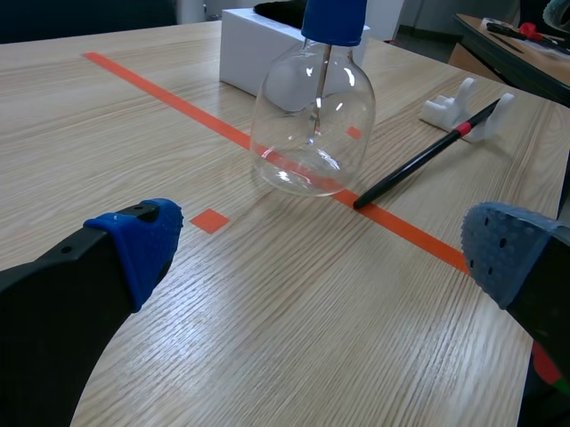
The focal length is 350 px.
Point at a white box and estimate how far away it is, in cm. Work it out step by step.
Position in the image: (254, 40)
Opposite edges: (236, 86), (267, 18)
Size in the image = √((267 − 236)² + (86 − 18)²) = 75 px
Real size ≈ 8.2 cm
Depth = focal length × real size ÷ size in the image = 350 × 8.2 ÷ 75 = 38.3 cm
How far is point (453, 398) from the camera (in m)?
0.174
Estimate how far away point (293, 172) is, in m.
0.259
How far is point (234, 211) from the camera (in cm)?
25.3
